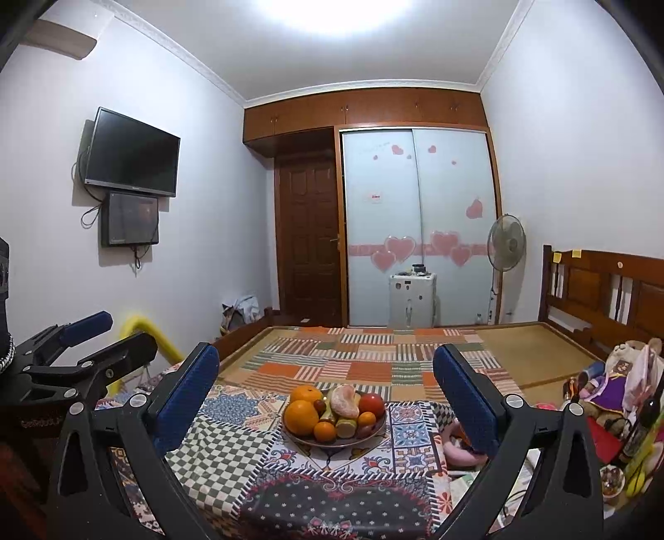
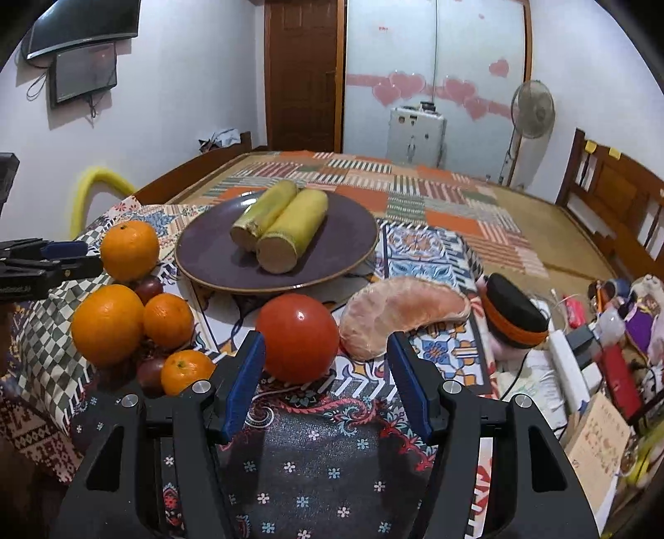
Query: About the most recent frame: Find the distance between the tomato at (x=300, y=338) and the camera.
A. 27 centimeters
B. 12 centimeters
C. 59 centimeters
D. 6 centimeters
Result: B.
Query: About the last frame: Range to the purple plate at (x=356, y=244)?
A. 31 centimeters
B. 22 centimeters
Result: B.
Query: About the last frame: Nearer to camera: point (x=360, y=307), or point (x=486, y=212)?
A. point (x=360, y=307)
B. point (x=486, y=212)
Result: A.
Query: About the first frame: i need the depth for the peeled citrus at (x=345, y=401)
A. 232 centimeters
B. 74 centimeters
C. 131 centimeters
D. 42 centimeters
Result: D.
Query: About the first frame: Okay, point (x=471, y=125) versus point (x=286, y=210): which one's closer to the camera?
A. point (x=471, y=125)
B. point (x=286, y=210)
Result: A.
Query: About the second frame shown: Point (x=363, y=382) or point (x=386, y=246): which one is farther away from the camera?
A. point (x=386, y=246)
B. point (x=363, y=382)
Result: A.
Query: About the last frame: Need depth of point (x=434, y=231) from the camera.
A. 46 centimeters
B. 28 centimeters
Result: B.
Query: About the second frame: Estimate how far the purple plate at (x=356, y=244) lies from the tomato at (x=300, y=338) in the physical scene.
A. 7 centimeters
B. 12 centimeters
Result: B.
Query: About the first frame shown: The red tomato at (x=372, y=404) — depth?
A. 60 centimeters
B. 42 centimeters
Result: B.
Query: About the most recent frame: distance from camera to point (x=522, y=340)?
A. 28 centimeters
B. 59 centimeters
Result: A.
